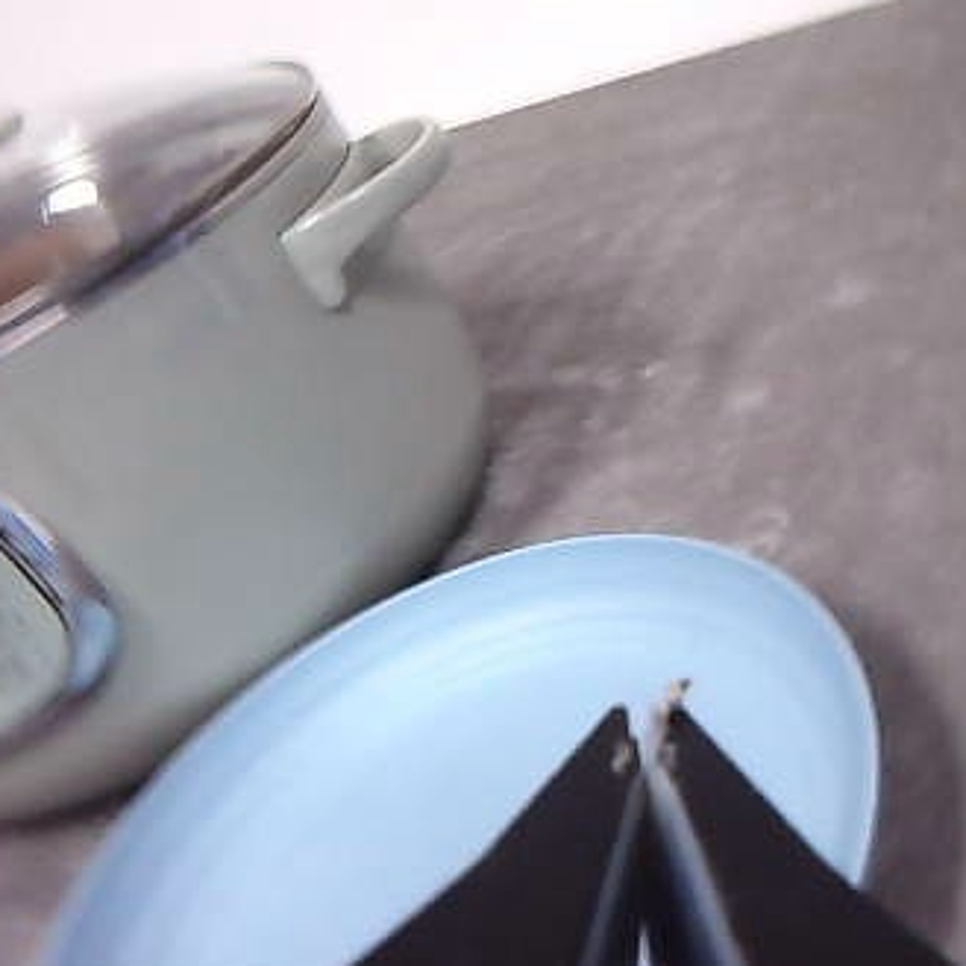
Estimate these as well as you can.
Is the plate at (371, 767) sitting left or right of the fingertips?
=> left
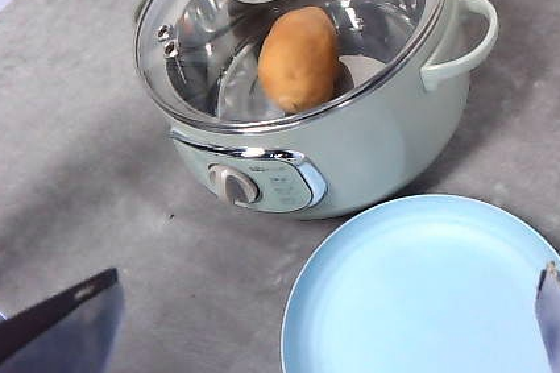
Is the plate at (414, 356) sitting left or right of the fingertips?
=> right
